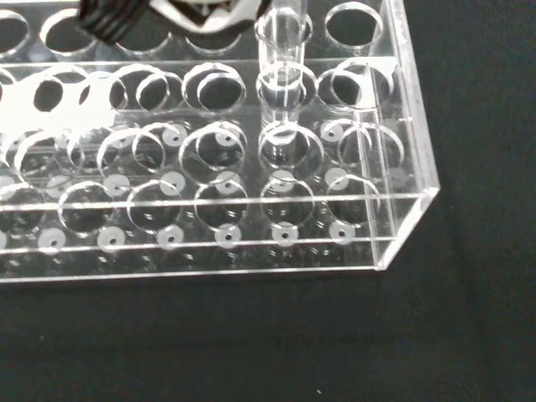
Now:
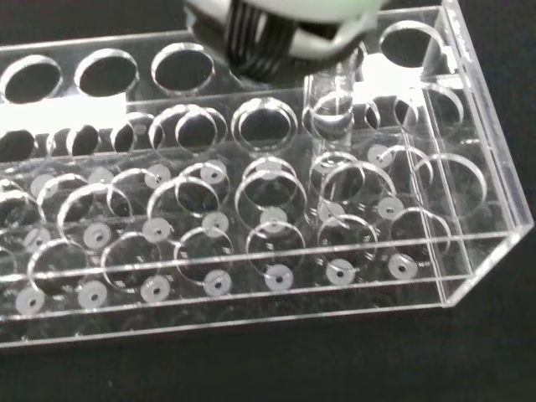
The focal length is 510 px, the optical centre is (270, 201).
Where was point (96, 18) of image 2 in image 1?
out of view
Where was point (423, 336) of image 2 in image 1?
[356, 296]
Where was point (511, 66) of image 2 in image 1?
[449, 58]
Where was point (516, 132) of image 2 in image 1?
[449, 119]
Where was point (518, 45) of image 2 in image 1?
[458, 39]
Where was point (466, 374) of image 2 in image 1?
[391, 328]
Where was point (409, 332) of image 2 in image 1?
[344, 293]
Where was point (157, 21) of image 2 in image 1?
out of view
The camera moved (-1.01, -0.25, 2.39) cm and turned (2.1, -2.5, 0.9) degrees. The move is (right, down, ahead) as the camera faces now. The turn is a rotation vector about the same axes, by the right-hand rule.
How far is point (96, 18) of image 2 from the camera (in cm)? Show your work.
Match in image 1: out of view, so can't triangulate
Estimated depth ~ 28.1 cm
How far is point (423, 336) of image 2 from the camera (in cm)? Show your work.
Match in image 1: (356, 296)
Lens distortion: small
Without the rotation = (356, 296) rotated by (-2.1, 2.5, -0.9) degrees = (381, 315)
Shift in x = 381 - 423 = -42 px
Pixels from centre = 381 - 270 = 111 px
Depth = (focal length * move right - pixels from centre * move ahead) / shift = (510 * (-1.01) - 111 * 2.39) / (-42) = (-515.1 - 265.29) / (-42) = -780.39 / (-42) = 18.6 cm
